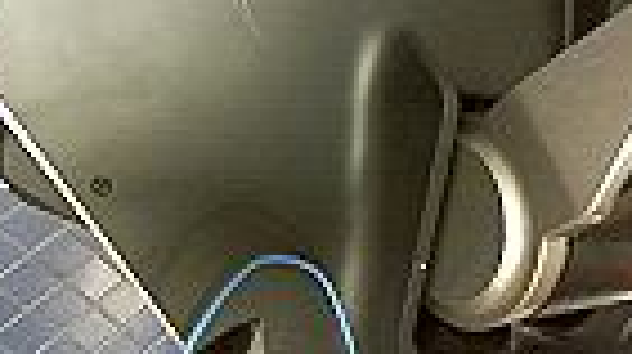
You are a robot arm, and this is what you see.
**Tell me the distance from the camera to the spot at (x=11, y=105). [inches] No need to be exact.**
7 in

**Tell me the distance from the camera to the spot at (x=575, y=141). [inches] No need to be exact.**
7 in

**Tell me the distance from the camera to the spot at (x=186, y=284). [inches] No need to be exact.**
9 in

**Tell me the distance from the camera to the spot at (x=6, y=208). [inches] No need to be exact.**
18 in

